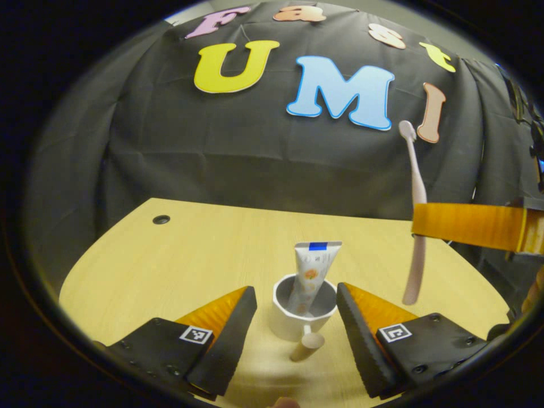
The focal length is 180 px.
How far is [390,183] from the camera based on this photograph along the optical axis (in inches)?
23.70

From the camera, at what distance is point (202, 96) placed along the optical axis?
51.6cm

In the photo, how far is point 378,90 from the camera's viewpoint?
0.44 meters

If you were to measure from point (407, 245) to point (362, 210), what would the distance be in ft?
0.80

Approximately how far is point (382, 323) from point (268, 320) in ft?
0.78

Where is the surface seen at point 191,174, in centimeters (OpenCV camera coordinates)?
(-31.3, -12.7, 64.2)

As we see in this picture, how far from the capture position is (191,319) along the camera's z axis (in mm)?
82

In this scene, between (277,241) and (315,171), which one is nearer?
(277,241)

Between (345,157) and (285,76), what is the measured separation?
394mm

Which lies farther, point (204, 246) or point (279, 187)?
point (279, 187)

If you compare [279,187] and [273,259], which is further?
[279,187]

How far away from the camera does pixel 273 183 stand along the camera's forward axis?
0.64m

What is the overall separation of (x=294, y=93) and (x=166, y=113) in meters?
0.49

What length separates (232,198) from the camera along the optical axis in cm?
67.4

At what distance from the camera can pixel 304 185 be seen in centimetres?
63.3

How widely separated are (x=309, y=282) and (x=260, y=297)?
0.15 m

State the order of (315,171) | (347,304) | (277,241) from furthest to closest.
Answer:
(315,171)
(277,241)
(347,304)

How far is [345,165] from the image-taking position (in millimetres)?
592

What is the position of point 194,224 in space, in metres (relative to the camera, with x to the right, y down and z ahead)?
(-0.230, 0.064, 0.494)

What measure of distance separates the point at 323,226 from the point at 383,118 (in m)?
0.50

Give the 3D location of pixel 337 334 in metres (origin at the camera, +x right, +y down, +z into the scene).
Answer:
(0.099, 0.248, 0.212)

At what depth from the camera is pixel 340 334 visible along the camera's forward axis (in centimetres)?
21.1

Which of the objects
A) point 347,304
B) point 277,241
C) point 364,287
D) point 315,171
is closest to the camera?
point 347,304
